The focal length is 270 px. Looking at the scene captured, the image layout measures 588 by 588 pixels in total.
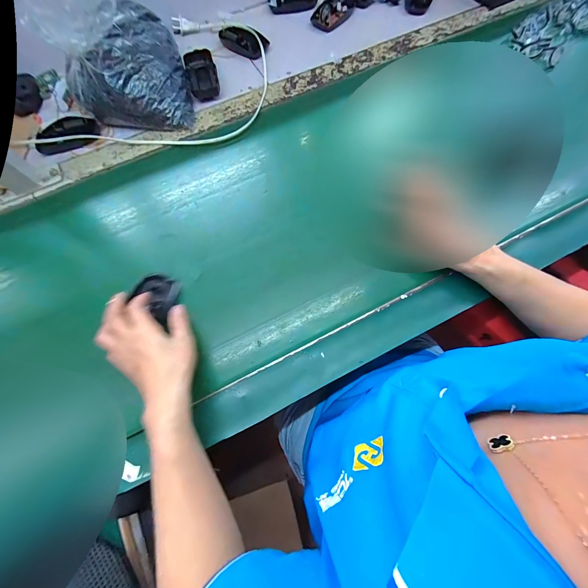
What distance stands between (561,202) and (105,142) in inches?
42.87

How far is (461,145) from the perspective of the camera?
0.694 metres

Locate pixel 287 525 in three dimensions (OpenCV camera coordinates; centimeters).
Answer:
(-1.4, 49.5, 57.0)

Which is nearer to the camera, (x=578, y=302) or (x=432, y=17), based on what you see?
(x=578, y=302)

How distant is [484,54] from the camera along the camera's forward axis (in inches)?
20.18

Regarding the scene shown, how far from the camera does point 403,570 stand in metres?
0.118

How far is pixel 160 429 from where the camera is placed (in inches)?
10.22

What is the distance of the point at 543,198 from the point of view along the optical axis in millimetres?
735

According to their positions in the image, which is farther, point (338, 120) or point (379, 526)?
point (338, 120)

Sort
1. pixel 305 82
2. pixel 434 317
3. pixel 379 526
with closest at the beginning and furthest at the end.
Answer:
pixel 379 526 < pixel 434 317 < pixel 305 82

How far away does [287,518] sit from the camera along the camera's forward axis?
0.583m

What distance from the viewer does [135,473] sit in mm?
308

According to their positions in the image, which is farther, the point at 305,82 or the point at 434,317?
the point at 305,82

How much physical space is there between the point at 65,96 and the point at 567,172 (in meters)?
1.140

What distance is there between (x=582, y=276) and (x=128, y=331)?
985 mm

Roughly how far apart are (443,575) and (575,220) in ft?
1.643

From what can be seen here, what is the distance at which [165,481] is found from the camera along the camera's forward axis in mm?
248

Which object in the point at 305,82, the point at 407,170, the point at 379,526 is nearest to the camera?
the point at 379,526

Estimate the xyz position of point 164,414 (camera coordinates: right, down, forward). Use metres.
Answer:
(-0.128, 0.119, 0.263)

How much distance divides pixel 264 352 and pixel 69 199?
45.6 cm

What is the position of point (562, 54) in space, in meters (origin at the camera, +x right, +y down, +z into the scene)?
(0.493, -0.439, 0.490)

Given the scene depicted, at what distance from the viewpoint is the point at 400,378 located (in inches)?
10.52

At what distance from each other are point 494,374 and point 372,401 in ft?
0.353
